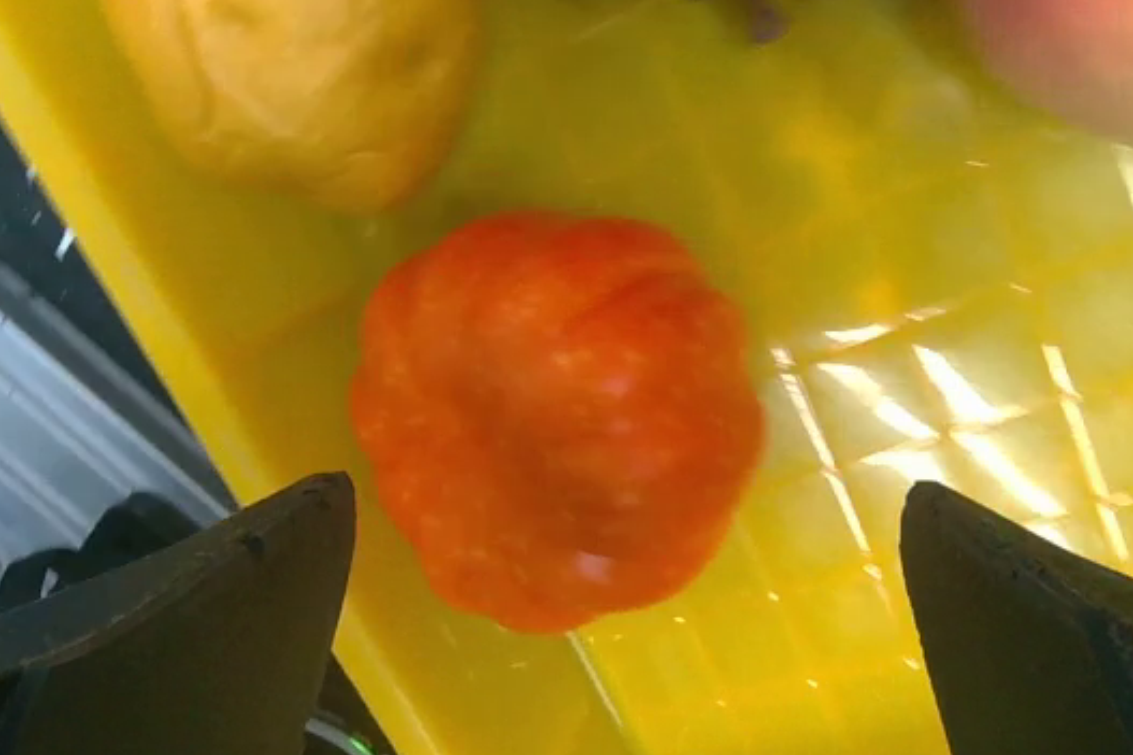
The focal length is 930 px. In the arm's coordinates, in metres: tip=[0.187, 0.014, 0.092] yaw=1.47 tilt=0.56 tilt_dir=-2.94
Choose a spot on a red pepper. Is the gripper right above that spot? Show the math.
Red pepper: at (555, 414)
Going straight down, the gripper lands at: (634, 474)
Gap right in the picture ≈ -0.014 m
Gap up in the picture ≈ 0.010 m
Picture right, in the arm's axes = (cos(yaw), sin(yaw)) = (cos(1.47), sin(1.47)) = (0.101, 0.995)
Picture up, in the arm's axes = (-sin(yaw), cos(yaw)) = (-0.995, 0.101)
Move = gap right × picture right + gap up × picture up = -0.014 × (0.101, 0.995) + 0.010 × (-0.995, 0.101) = (-0.011, -0.013) m
New position = tip + move = (0.187, 0.014) + (-0.011, -0.013) = (0.176, 0.001) m
Length of the move = √((-0.011)² + (-0.013)²) = 0.017 m
Lined up (within 0.02 m)? 0.017 < 0.02, so yes
